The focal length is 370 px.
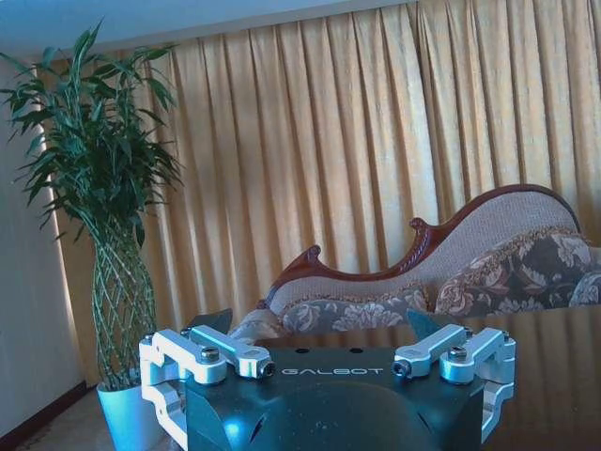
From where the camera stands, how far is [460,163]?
245.2cm

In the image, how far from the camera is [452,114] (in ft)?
7.986

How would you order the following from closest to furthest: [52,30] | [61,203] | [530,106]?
[61,203] → [52,30] → [530,106]

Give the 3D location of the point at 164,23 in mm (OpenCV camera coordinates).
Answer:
(-808, -1218, 2160)

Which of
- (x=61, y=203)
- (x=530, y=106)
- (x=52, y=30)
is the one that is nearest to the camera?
(x=61, y=203)

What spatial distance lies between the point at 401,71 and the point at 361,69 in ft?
0.866

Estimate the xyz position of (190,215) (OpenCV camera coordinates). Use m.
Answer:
(-0.774, -0.104, 2.559)

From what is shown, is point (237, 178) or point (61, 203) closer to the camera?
point (61, 203)

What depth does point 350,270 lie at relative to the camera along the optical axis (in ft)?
8.167

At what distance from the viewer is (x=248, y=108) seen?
2.502 m

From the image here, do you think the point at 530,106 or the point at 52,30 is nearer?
the point at 52,30

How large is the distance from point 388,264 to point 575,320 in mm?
1801

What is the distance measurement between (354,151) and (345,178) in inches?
7.29

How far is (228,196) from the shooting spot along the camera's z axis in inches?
100.25

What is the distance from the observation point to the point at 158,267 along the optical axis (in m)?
2.584

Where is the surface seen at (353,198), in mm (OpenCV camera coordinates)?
(346, -214, 2483)

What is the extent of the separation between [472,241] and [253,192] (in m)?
1.410

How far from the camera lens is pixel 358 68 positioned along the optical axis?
2441 mm

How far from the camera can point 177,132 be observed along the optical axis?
2.535m

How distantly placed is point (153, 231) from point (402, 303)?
1765 mm

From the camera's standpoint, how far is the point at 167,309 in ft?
8.477

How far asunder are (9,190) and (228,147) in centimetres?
135.7

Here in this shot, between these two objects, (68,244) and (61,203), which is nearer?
(61,203)
